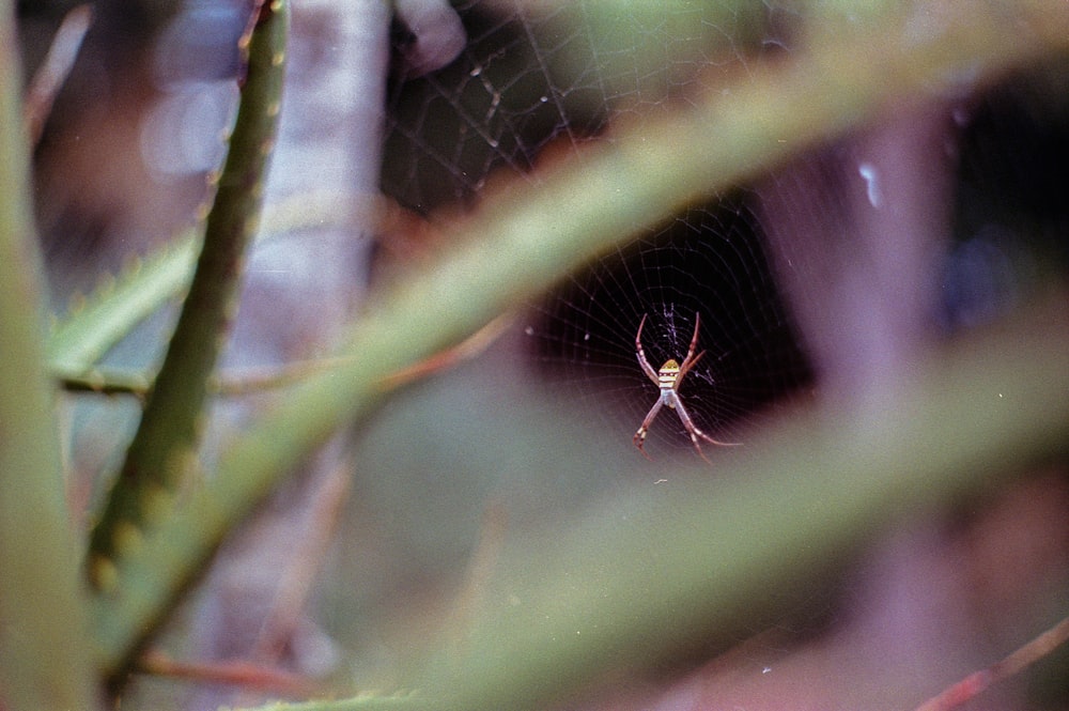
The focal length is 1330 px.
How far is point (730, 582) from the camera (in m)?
0.272
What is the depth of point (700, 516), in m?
0.280
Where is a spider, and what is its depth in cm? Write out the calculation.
Pixel: (671, 390)
Opposite edges: (646, 314), (698, 456)
Size in the image = √((698 − 646)² + (456 − 314)²) = 151 px
Actual size ≈ 4.0 cm
Distance from the camera = focal length × actual size / size in the image = 1330 × 4.0 / 151 = 35.2 cm
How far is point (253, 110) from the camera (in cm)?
23.9
